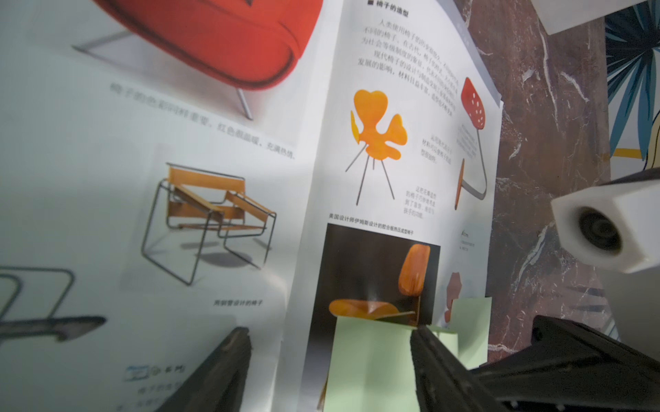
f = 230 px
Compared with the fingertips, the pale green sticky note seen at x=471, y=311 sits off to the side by eleven centimetres right.
